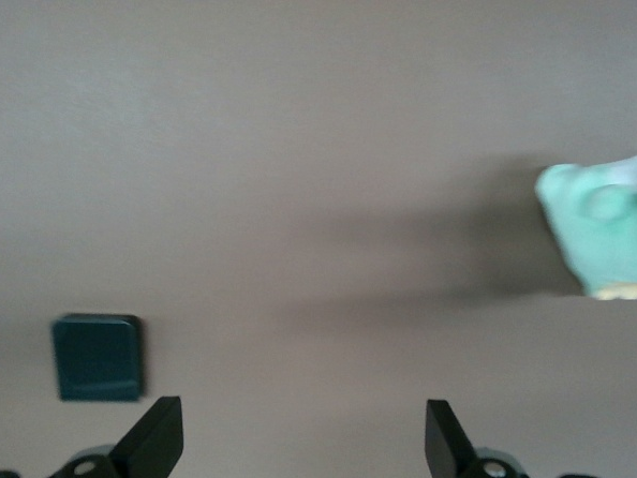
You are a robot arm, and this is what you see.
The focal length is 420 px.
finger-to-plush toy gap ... 25.8 centimeters.
